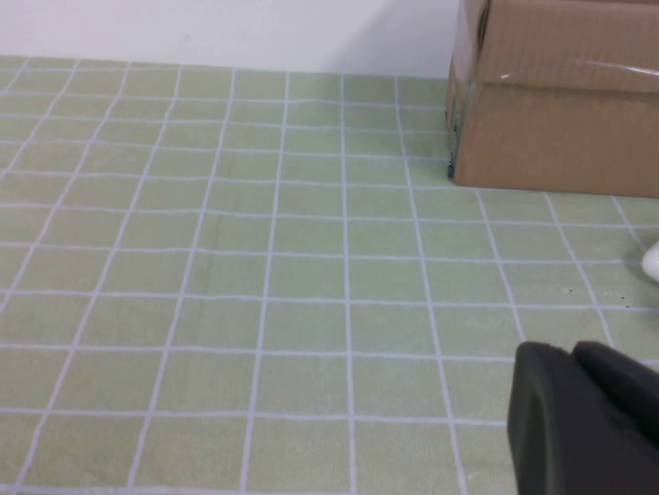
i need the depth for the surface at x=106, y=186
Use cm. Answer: 45.8cm
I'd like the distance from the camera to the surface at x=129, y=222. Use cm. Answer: 42.7cm
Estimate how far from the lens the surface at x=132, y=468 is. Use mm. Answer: 291mm
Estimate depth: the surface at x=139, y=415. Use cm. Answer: 31.3cm
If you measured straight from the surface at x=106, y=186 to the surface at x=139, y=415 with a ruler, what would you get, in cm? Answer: 20.7cm
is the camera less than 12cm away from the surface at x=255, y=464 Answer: No
